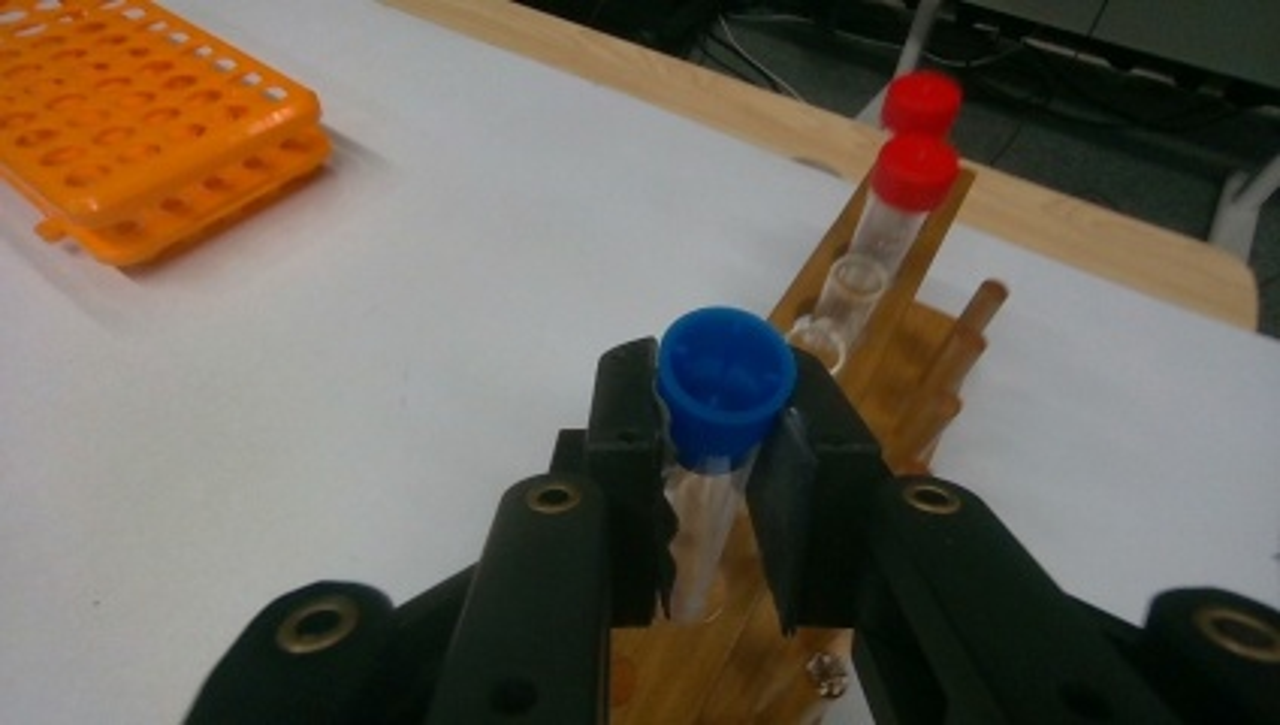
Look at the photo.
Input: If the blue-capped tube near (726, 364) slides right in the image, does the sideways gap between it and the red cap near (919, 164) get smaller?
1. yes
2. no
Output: 1. yes
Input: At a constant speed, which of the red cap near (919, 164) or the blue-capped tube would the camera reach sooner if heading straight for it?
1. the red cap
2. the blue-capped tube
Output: 2. the blue-capped tube
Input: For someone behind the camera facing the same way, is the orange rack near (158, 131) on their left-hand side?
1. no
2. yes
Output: 2. yes
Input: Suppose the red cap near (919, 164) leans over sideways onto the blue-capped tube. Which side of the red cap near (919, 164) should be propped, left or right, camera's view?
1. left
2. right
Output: 1. left
